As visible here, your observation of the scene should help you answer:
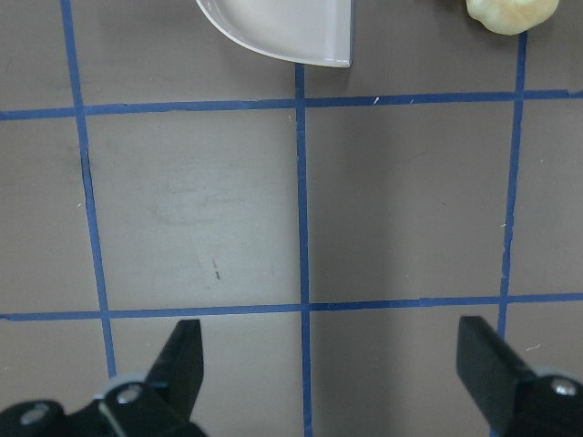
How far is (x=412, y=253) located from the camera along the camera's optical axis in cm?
49.8

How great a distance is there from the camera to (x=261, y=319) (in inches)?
20.17

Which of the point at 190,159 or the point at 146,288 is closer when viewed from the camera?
the point at 190,159

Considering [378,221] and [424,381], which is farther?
[424,381]

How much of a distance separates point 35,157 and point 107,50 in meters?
0.144

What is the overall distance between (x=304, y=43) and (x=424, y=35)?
0.418 ft

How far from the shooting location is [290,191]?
18.93 inches

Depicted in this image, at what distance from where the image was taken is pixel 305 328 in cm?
51.6

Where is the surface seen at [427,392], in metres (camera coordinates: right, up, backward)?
(0.163, -0.221, -0.536)

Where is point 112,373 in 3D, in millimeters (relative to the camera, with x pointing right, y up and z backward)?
(-230, -193, -526)

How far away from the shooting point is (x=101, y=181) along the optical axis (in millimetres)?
476

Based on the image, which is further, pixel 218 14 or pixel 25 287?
pixel 25 287

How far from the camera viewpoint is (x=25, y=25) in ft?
1.448

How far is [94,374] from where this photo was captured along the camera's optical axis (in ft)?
1.724

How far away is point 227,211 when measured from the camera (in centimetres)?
48.5

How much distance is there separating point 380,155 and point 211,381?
34.3 cm

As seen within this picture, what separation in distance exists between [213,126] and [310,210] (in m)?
0.142

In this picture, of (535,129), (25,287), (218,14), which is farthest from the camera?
(25,287)

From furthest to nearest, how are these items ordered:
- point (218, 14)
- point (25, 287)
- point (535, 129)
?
point (25, 287) → point (535, 129) → point (218, 14)

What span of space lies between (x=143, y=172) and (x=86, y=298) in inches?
6.63

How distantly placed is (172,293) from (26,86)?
275mm

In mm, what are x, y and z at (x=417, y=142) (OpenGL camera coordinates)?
(132, 83, -471)

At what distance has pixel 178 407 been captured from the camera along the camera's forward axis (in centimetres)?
11.5
